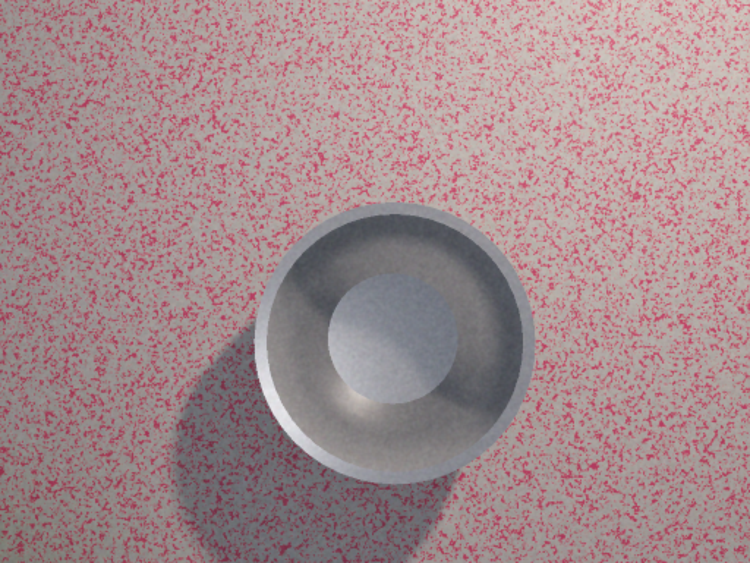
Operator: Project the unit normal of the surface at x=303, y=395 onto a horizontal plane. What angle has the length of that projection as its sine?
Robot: 62 deg
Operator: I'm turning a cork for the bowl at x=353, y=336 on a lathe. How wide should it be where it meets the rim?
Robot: 95 mm
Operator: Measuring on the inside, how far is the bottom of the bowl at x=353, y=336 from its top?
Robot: 40 mm
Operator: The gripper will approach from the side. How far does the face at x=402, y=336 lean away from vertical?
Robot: 90 deg
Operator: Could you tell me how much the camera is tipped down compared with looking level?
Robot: 87 deg
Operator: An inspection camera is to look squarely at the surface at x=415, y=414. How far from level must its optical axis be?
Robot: 50 deg
